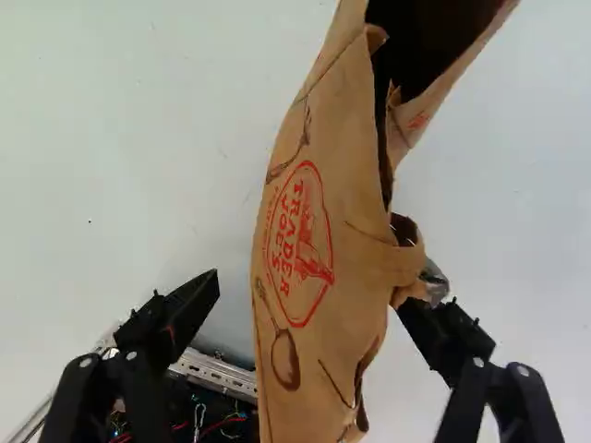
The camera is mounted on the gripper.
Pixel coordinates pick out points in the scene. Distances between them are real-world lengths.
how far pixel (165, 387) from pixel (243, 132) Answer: The actual distance between pixel (165, 387) and pixel (243, 132) is close to 51.8 centimeters.
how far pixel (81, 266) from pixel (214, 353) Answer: The actual distance between pixel (81, 266) and pixel (214, 353) is close to 35.7 centimeters.
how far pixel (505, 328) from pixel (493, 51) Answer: The actual distance between pixel (505, 328) and pixel (493, 51) is close to 57.8 centimeters.
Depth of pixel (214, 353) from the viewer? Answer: The scene depth at pixel (214, 353) is 55.5 centimeters.
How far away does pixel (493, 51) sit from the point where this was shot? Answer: The distance from the camera to pixel (493, 51) is 32.5 centimeters.
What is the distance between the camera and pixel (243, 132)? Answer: The picture puts pixel (243, 132) at a depth of 37.2 centimeters.
